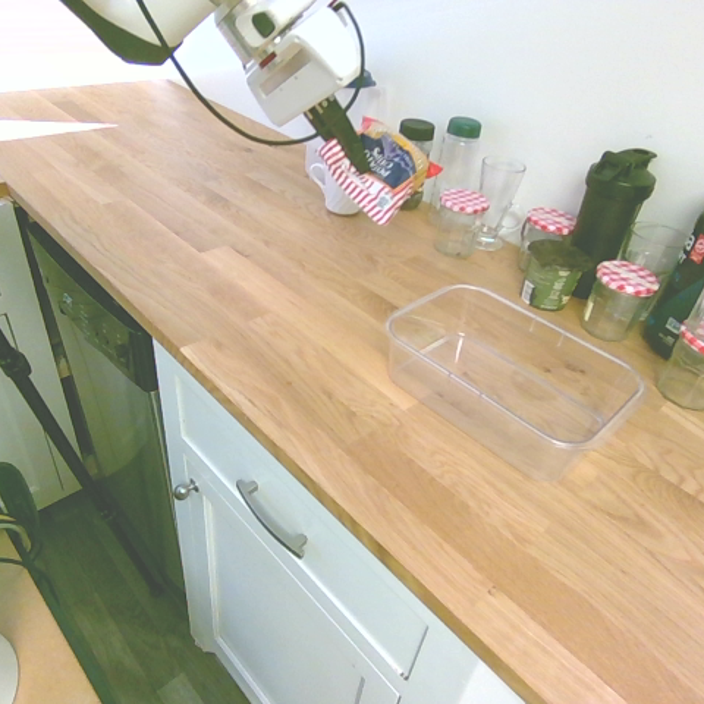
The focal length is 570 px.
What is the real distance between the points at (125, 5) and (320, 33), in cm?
18.2
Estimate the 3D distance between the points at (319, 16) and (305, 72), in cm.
5.9
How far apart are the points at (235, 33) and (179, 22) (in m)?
0.090
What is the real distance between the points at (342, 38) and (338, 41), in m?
0.006
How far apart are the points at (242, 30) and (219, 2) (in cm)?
6.1
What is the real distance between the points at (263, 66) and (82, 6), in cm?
20.9
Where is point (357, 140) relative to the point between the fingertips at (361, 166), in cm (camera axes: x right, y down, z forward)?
-0.6, -2.5, -2.1
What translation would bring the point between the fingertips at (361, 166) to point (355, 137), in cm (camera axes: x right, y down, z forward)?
-0.8, -2.8, -2.3
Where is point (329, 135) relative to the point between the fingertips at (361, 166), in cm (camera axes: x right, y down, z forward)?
-4.0, -3.1, -2.1
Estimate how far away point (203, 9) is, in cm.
54.1
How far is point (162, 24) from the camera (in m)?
0.534
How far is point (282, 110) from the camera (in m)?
0.716
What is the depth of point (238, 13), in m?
0.601
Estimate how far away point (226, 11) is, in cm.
60.2
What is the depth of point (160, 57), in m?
0.567
